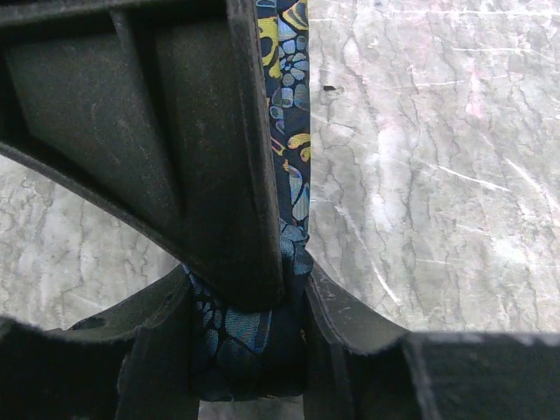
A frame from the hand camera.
Give me the depth of point (265,234). A rough figure will do. Don't use digits.

ninety-six millimetres

depth check: point (266,255) vs point (460,265), which is farther

point (460,265)

Straight-line distance, point (266,255) to point (9,142)? A rough figure will do. Don't use digits.

sixty-five millimetres

Distance of point (460,265) relative to point (469,217)? A rough figure will do. Don't use digits.

twenty-two millimetres

Point (9,76) from point (309,223), distance? A rough figure will do. Don't use digits.

one hundred twelve millimetres

